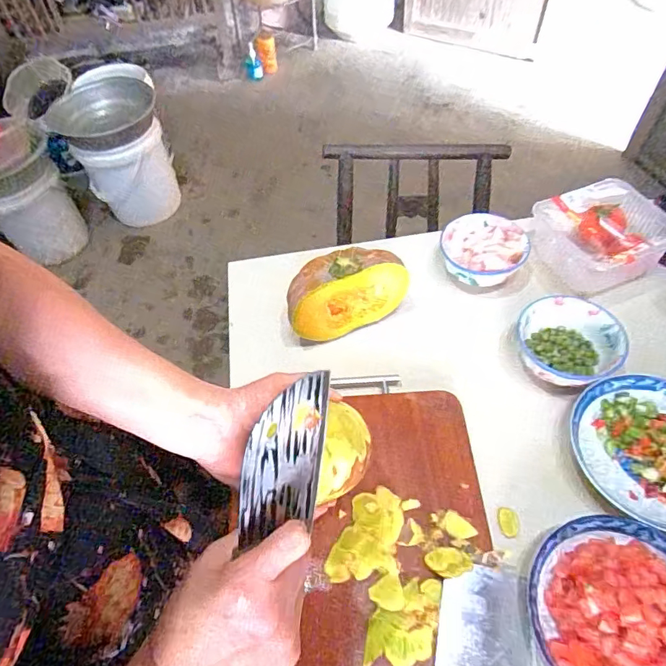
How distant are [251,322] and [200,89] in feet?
7.162

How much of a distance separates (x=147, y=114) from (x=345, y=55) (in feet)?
3.771

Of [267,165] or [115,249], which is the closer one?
[115,249]

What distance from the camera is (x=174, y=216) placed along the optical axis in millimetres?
1818

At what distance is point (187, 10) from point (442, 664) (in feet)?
8.222

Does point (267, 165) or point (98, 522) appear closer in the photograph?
point (98, 522)

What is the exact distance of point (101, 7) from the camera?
203.4 centimetres

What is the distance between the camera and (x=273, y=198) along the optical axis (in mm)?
1837

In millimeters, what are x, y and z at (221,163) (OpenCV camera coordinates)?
(-468, -715, 1982)

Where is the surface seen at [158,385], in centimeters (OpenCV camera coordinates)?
(-13.4, 4.1, 36.1)

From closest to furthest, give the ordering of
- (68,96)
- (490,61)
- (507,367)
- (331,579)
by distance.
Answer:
(331,579) → (507,367) → (68,96) → (490,61)

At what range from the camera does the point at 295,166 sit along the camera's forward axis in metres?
1.892

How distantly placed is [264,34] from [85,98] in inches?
39.54

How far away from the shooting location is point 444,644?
16.54 inches

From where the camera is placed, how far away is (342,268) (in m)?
0.592

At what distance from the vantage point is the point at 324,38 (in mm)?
2432

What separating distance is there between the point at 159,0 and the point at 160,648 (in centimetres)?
257.8

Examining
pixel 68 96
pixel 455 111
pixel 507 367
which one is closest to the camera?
pixel 507 367

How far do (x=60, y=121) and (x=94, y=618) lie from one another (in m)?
1.866

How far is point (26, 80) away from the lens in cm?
174.1

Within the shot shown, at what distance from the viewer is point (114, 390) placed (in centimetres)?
34.6

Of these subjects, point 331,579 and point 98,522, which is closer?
point 98,522

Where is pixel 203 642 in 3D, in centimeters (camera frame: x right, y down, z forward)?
(-7.8, 18.6, 28.3)
